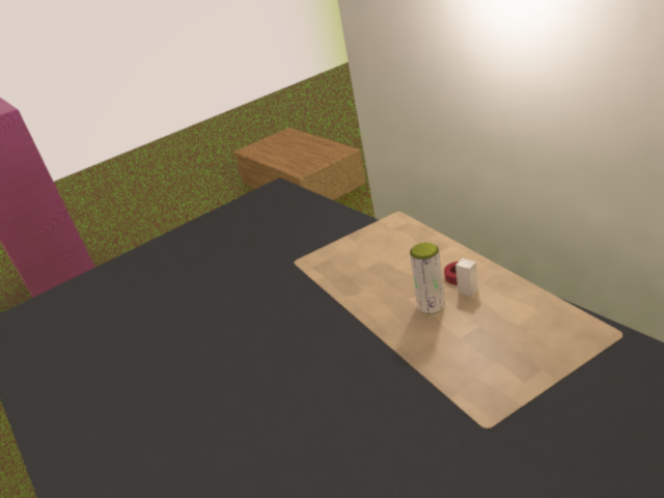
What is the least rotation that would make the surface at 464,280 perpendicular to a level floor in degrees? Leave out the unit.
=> 0
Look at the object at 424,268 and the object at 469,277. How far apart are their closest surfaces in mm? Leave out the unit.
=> 39
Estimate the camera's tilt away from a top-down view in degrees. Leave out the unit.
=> 59
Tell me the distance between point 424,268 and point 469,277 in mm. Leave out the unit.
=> 111
